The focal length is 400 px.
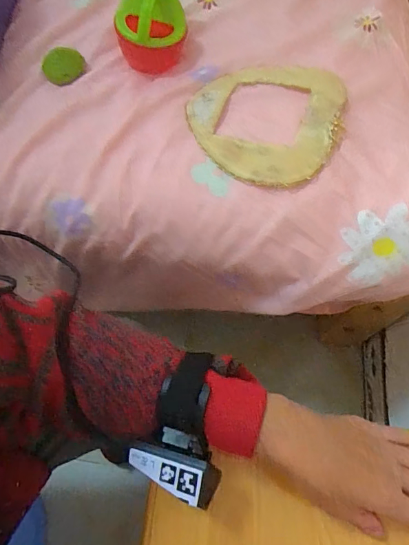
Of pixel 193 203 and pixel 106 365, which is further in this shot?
pixel 193 203

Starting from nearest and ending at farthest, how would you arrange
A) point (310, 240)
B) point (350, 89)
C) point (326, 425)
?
1. point (326, 425)
2. point (310, 240)
3. point (350, 89)

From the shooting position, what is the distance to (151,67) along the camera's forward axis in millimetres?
480

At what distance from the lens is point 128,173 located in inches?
16.34

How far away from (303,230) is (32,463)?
33.5cm

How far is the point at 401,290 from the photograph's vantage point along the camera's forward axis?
43.9 centimetres

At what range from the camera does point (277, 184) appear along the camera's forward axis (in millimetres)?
392

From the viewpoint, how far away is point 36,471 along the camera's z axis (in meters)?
0.37

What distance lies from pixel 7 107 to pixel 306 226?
0.34 metres

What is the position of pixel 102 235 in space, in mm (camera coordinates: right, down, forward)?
(-107, -39, 419)

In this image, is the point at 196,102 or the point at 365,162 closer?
the point at 365,162

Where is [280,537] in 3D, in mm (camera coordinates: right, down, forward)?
(61, 211, 318)

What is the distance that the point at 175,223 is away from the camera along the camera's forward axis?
15.94 inches

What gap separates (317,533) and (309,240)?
250 mm

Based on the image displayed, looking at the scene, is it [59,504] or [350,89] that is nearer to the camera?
[350,89]

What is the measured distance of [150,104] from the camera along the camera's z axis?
0.45 metres

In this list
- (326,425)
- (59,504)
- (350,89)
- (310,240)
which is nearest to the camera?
(326,425)

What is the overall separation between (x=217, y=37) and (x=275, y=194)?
25.5 cm

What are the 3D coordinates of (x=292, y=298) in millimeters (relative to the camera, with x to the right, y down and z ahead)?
(96, 28, 434)

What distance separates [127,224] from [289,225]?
164 millimetres

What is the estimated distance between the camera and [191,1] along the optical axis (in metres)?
0.51

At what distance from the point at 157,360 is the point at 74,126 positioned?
0.29 m

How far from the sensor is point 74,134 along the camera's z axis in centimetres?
44.0
